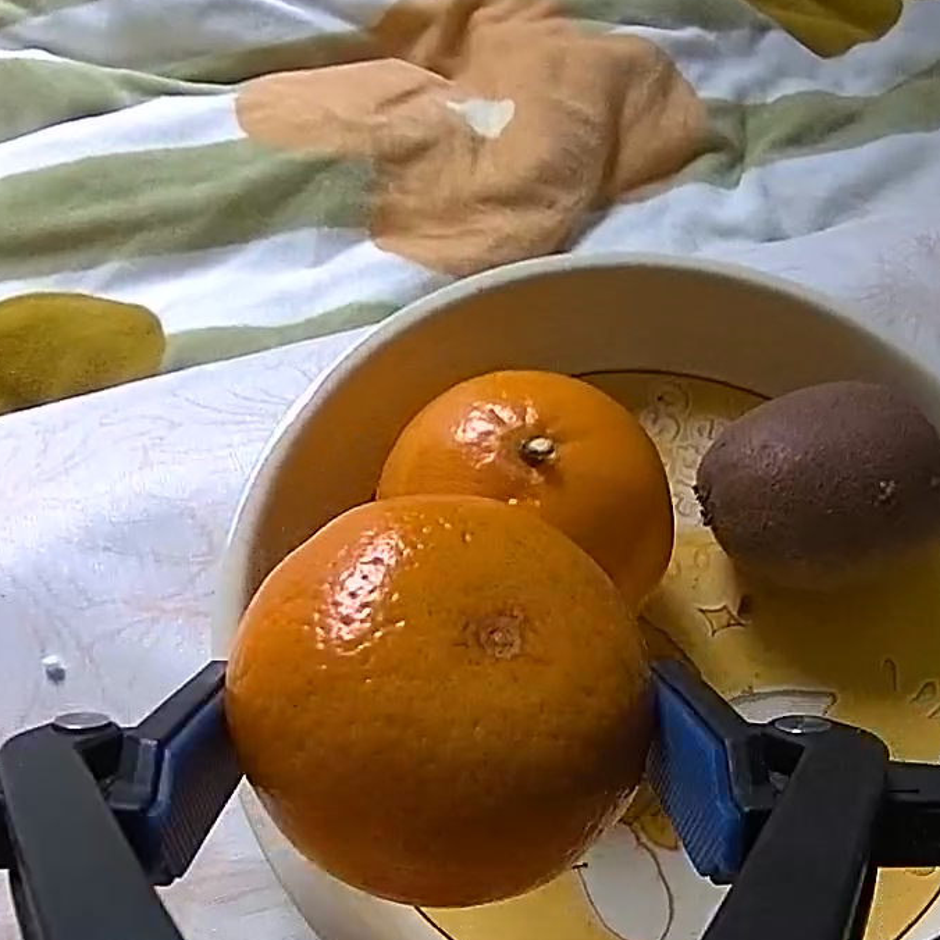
Trimming the image from the bottom edge upward, which of the kiwi or the large orange at column 441, row 701 stays visible longer? Answer: the kiwi
To find the large orange at column 441, row 701 in the image after spotting the kiwi, should I look right or left? Answer: left
With only leftward moves allowed in the camera's view, which of the large orange at column 441, row 701 or the kiwi should be moved to close the gap between them? Answer: the kiwi
Of the statements the large orange at column 441, row 701 is nearer or the kiwi is nearer, regarding closeness to the lens, which one is an error? Answer: the kiwi is nearer
